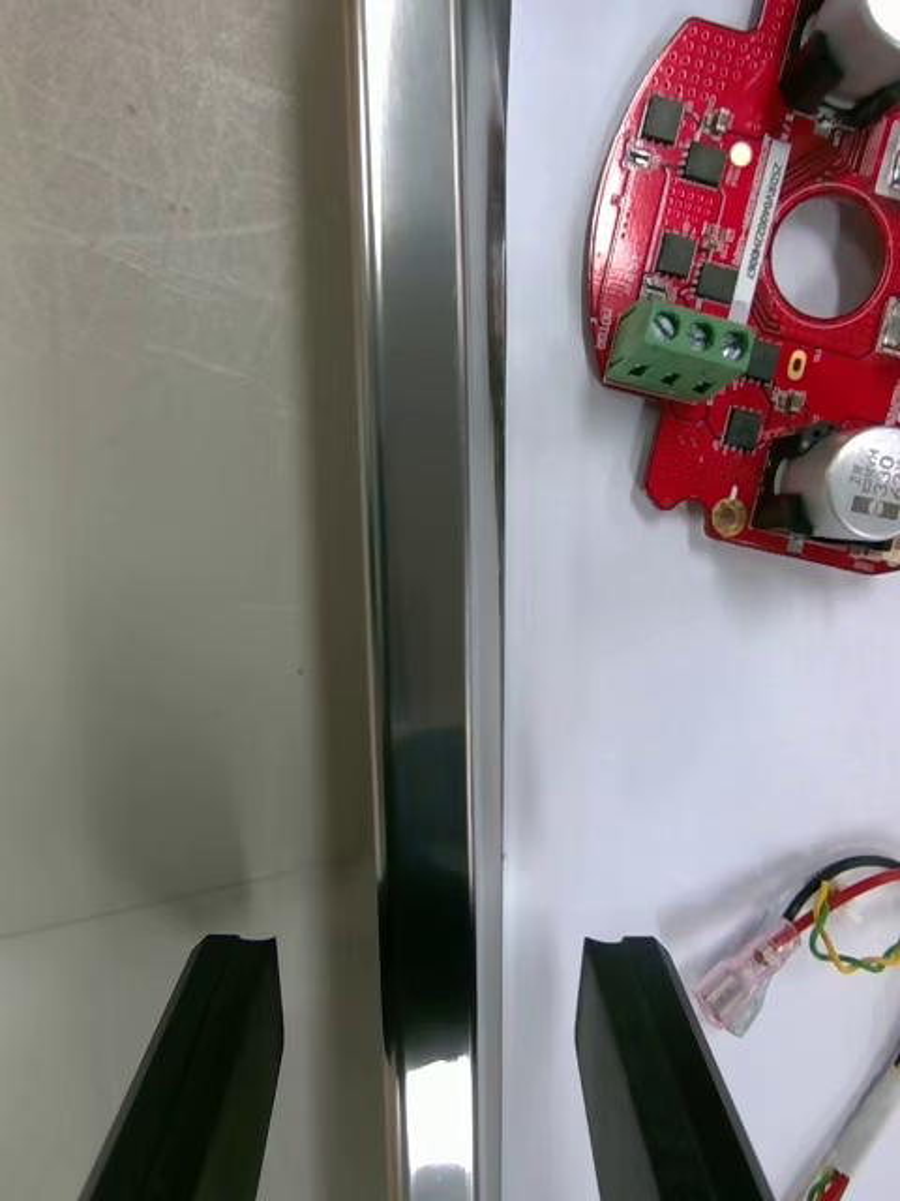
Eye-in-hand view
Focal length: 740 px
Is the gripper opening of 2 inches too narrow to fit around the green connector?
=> No.
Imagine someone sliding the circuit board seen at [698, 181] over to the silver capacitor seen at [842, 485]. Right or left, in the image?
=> Right.
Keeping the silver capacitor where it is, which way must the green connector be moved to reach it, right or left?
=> Right.
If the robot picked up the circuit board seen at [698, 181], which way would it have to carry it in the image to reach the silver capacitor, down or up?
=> Down.
